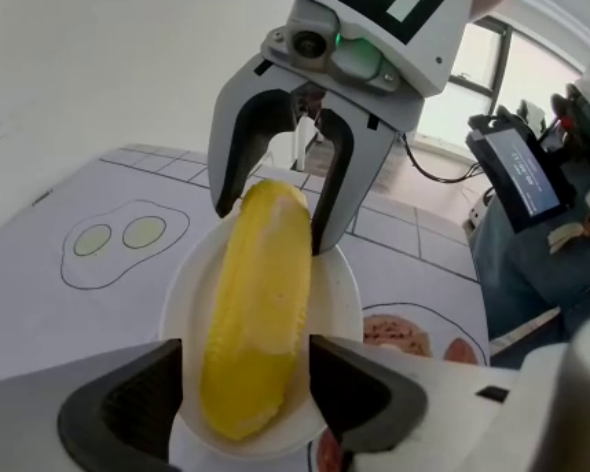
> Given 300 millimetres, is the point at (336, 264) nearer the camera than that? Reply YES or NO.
YES.
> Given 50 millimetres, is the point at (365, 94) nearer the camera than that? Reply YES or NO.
NO.
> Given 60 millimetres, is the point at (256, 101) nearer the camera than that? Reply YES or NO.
NO.
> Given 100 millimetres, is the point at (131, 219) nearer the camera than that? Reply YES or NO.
NO.
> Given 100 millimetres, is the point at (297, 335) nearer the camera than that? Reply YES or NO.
YES.
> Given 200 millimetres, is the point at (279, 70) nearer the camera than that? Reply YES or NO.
YES.
